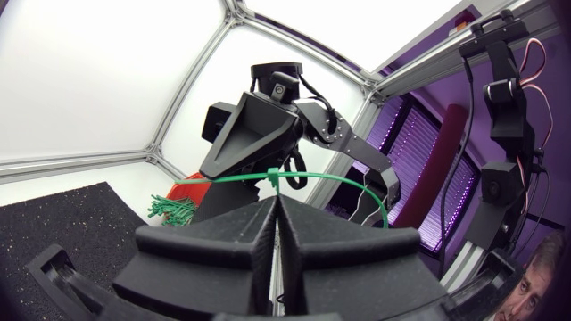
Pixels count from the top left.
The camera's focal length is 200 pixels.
Q1. Taking the surface at (398, 37) as the closer one, how much farther is the surface at (421, 133) in millimeters? No need to be exact. Use a full sentence.
A1. The distance from the camera to the surface at (421, 133) minus the distance to the surface at (398, 37) comes out to 1943 mm.

Q2. Along the camera's depth axis, how much farther is the surface at (136, 191) than the surface at (111, 84) in millimeters? No need to be exact. Use a full sentence.
A2. The surface at (136, 191) sits deeper in the scene than the surface at (111, 84), by 101 mm.

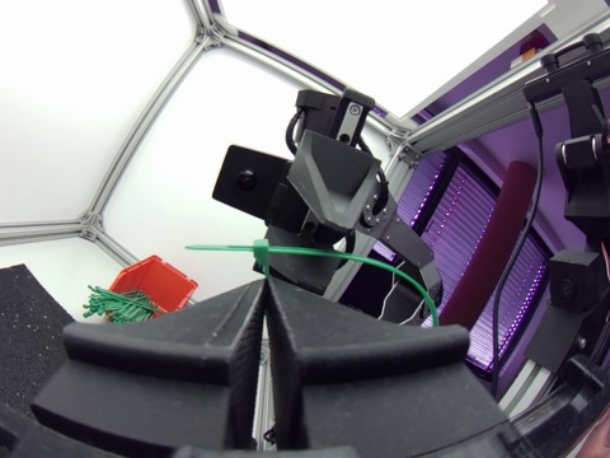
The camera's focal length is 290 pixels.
Q3. Taking the surface at (268, 134) as the closer one, how much farther is the surface at (422, 177) in millimeters? No need to be exact. Use a full sentence.
A3. The distance from the camera to the surface at (422, 177) minus the distance to the surface at (268, 134) comes out to 1804 mm.

Q4. Along the camera's depth axis, how much farther is the surface at (106, 202) than the surface at (80, 61) in millimeters? No need to be exact. Use a full sentence.
A4. The surface at (106, 202) sits deeper in the scene than the surface at (80, 61), by 359 mm.

